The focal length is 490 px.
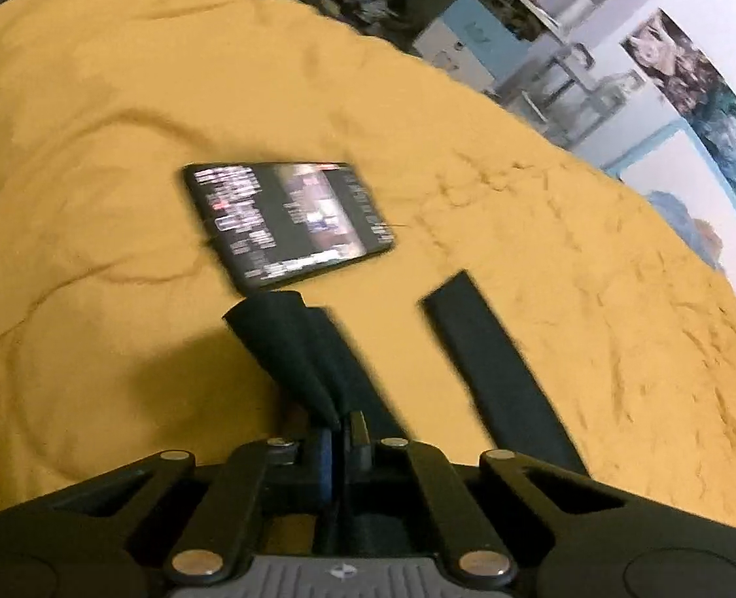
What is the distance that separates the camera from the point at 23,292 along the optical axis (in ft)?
0.544

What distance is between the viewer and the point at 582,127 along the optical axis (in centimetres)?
170.7

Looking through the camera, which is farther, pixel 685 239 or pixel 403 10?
pixel 403 10

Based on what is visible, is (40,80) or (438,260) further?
(438,260)

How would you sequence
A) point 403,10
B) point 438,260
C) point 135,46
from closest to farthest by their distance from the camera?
1. point 135,46
2. point 438,260
3. point 403,10

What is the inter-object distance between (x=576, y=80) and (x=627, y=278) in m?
1.034

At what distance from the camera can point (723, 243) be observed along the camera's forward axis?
5.060ft

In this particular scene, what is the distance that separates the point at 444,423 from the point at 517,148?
458 millimetres

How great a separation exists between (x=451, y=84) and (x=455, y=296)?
0.976 ft

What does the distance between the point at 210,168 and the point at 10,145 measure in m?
0.104

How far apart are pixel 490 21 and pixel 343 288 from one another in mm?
1784

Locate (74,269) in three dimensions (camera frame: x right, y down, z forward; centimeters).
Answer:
(-11.9, -1.2, 17.4)

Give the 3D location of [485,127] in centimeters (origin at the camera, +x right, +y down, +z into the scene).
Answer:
(14.4, -20.9, 56.1)

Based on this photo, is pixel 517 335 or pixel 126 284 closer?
pixel 126 284

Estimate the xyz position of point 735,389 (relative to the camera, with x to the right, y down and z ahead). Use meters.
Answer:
(1.112, 0.266, 1.150)

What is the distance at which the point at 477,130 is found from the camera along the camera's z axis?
54.5 centimetres

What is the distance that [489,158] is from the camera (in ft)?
1.788

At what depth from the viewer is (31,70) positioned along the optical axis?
18.6cm

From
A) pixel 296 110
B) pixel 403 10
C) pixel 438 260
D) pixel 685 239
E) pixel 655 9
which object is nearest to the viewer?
pixel 296 110

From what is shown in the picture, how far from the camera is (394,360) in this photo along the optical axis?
0.290 m

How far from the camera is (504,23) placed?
1631 millimetres

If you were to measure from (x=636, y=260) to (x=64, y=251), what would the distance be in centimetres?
104.0

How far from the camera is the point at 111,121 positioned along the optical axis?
20.1 centimetres
